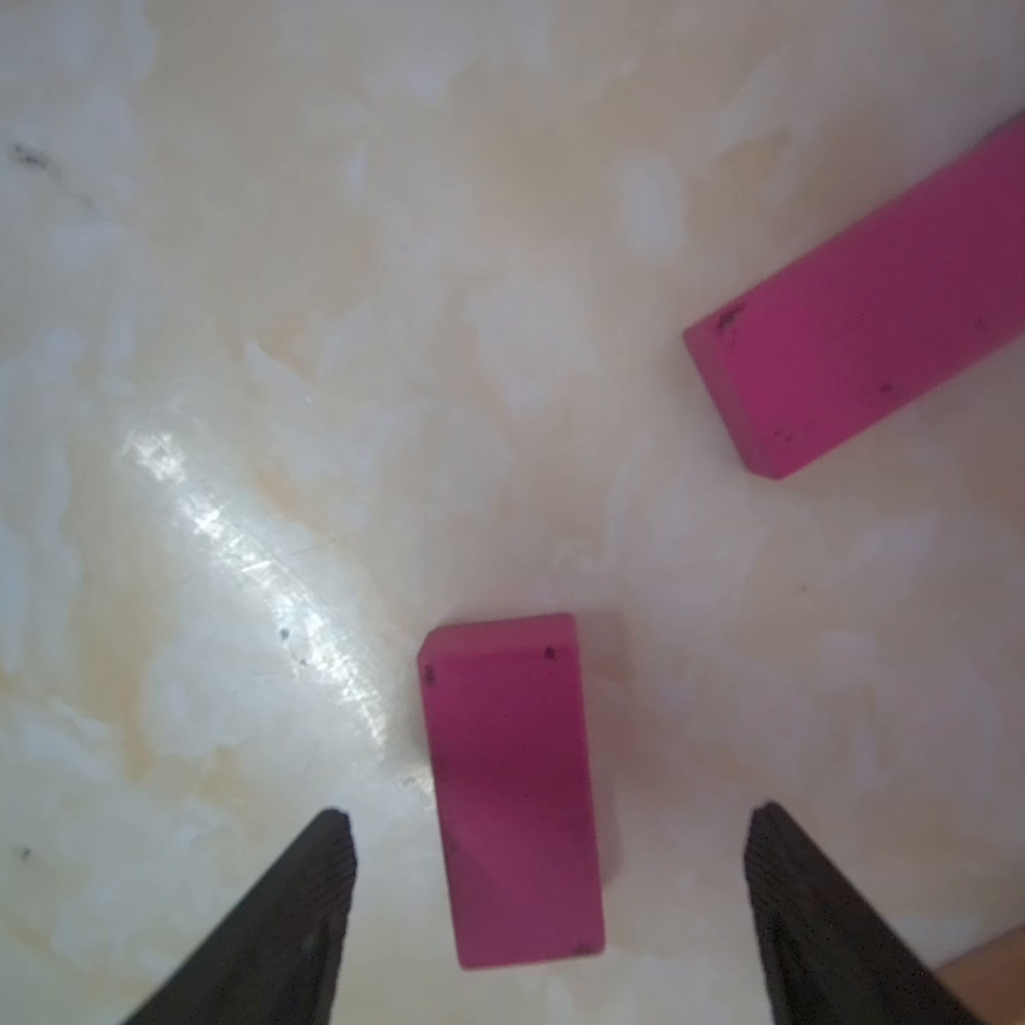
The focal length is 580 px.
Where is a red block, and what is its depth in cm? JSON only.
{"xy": [498, 670], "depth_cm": 10.1}
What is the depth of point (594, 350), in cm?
10.8
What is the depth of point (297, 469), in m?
0.111
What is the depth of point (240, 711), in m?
0.118
